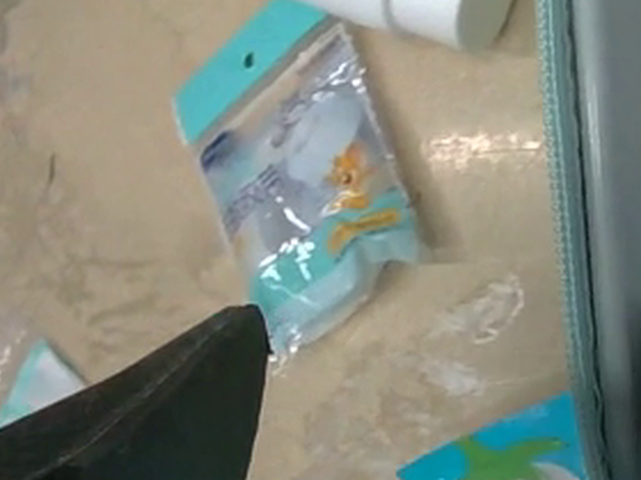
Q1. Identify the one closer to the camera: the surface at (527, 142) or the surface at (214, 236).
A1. the surface at (527, 142)

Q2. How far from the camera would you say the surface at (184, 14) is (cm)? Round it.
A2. 31 centimetres

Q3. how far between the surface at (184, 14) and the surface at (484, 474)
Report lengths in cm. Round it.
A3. 18 centimetres

